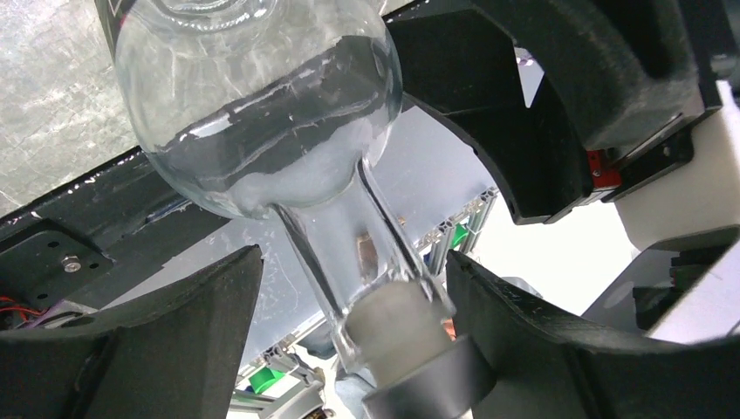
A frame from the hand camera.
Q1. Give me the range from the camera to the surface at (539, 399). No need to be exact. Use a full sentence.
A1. The distance between the lens and the surface at (539, 399) is 0.07 metres.

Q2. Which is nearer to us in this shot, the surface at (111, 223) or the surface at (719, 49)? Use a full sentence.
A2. Depth-wise, of the surface at (111, 223) and the surface at (719, 49), the nearer is the surface at (719, 49).

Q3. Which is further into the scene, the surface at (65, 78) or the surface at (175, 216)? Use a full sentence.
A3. Of the surface at (65, 78) and the surface at (175, 216), the one sitting further away is the surface at (175, 216).

